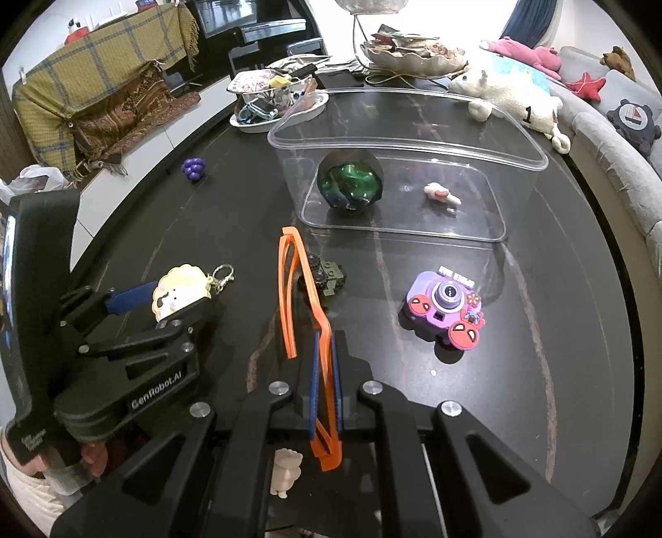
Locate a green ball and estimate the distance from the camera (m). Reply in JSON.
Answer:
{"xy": [350, 181], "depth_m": 0.204}

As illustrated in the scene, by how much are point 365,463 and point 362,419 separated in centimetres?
10.2

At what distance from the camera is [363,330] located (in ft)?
0.59

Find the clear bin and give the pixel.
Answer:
(405, 120)

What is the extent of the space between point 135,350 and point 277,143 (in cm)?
16.9

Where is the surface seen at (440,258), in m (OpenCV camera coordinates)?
(0.101, -0.010, 0.205)

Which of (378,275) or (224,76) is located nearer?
(378,275)

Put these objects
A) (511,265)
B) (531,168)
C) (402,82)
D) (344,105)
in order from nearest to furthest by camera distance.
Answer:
(531,168), (511,265), (344,105), (402,82)

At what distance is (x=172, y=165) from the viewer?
45.80 inches

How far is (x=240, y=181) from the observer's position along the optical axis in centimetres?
32.2

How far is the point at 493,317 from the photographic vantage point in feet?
0.55

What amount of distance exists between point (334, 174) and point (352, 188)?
20mm

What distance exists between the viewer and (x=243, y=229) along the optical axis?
10.34 inches

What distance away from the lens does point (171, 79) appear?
3.689 ft

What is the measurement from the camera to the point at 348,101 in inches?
9.83

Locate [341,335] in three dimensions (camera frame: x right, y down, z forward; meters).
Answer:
(0.008, 0.030, 0.115)

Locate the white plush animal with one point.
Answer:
(513,99)

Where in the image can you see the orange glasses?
[308, 290]

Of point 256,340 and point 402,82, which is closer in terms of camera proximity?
point 256,340

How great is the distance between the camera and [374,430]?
2.42 inches

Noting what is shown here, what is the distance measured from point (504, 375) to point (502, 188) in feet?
0.46
